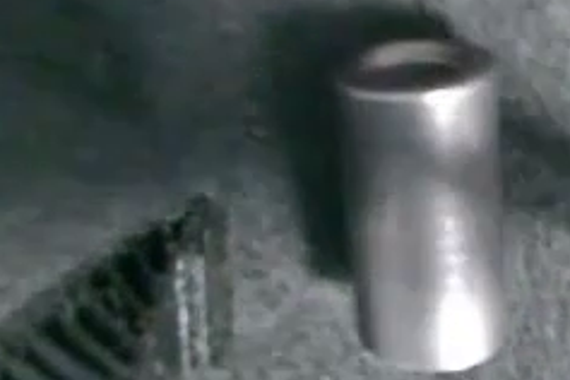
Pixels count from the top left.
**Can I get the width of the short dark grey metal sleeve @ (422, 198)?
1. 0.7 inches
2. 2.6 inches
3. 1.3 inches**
1

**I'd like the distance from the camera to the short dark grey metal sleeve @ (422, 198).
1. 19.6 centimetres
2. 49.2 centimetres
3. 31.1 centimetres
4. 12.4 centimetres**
4

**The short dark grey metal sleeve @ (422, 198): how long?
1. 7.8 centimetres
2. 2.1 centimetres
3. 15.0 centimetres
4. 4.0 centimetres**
4

